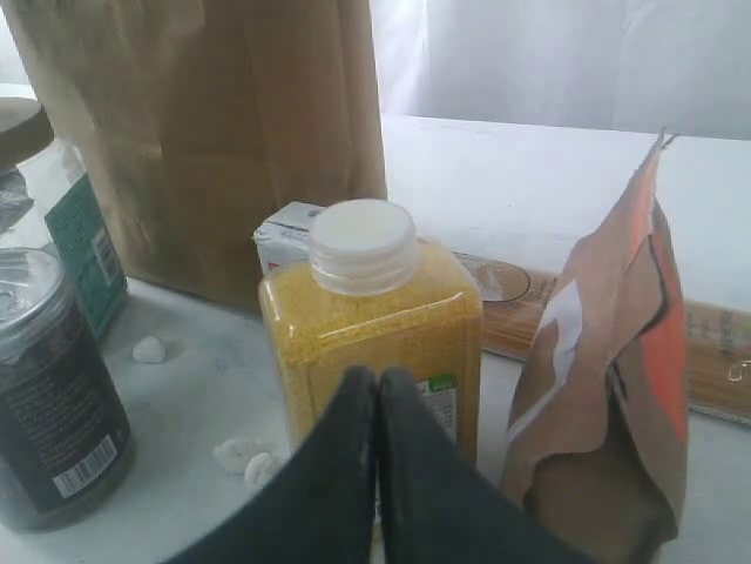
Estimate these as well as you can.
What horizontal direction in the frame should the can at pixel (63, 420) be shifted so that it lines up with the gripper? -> right
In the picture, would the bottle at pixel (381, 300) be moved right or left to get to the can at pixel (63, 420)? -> left
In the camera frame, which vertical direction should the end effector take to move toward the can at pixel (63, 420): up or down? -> down
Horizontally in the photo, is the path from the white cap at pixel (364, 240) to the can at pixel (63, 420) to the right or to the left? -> left
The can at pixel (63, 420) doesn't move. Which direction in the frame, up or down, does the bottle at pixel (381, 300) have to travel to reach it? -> down
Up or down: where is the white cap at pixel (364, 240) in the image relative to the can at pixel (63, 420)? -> up
